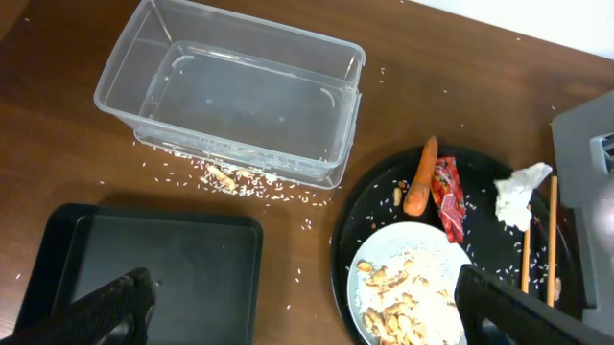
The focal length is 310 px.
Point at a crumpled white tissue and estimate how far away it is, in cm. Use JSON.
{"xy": [519, 195], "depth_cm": 46.0}
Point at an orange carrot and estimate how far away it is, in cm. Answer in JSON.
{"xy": [420, 177], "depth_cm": 45.7}
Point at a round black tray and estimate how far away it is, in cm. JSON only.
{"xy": [481, 192], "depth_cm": 49.1}
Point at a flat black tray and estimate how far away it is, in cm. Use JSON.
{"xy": [144, 259], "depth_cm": 41.2}
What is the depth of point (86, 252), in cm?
40.5
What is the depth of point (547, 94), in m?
0.57
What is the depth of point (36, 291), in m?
0.37
